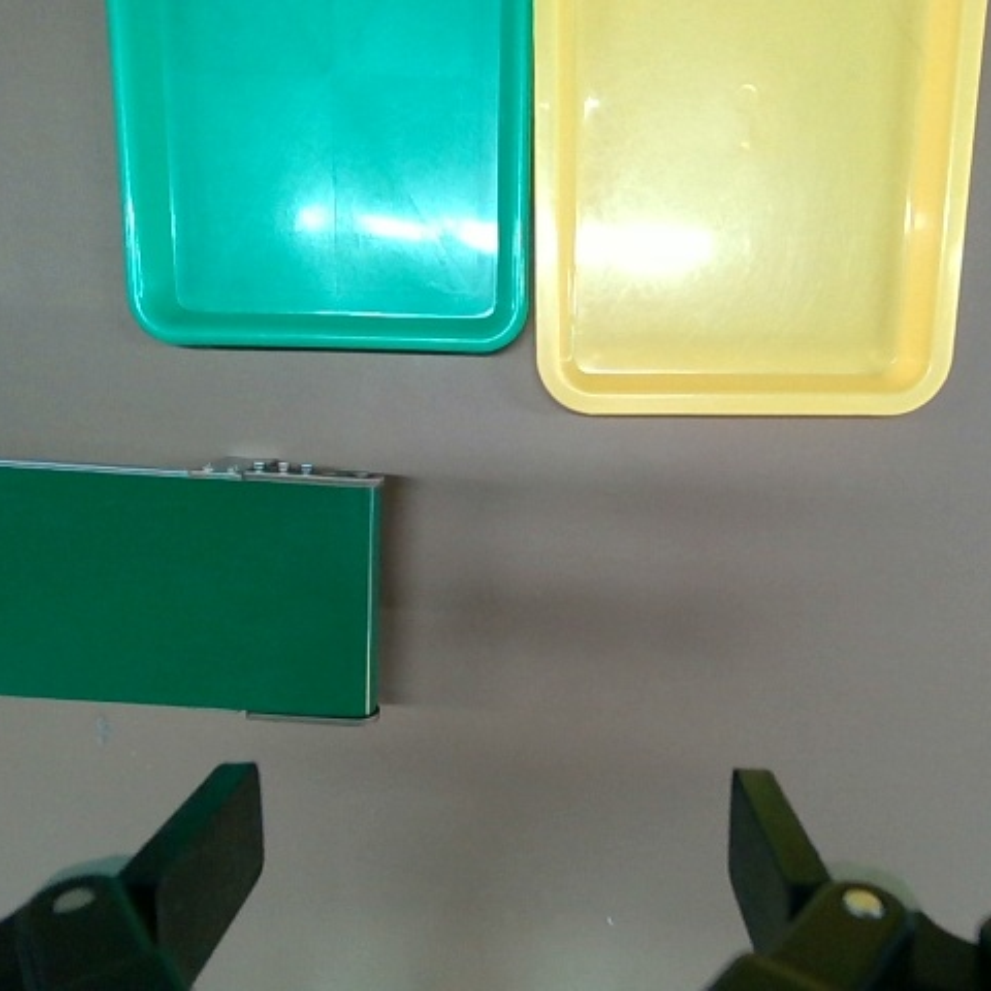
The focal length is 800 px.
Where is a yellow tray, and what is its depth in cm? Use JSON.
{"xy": [754, 164], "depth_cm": 50.7}
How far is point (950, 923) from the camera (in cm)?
61.4
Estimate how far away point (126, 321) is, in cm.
52.7
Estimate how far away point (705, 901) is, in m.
0.611
